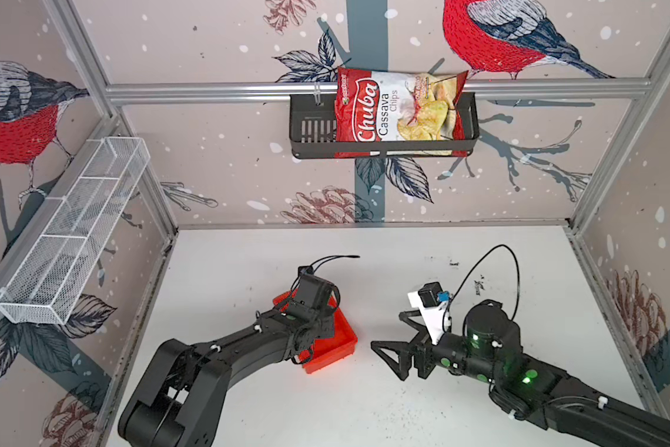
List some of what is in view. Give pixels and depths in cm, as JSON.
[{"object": "white wire mesh shelf", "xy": [83, 214], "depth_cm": 82.7}]
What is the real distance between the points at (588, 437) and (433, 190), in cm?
79.2
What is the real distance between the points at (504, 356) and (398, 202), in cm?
71.7
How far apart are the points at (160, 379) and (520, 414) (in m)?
0.462
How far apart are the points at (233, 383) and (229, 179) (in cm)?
75.1
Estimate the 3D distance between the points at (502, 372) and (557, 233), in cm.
78.5
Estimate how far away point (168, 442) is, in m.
0.463
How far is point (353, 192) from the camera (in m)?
1.200
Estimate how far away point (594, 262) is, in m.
1.196
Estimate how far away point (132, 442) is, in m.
0.480
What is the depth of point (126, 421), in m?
0.481
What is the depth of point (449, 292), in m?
0.646
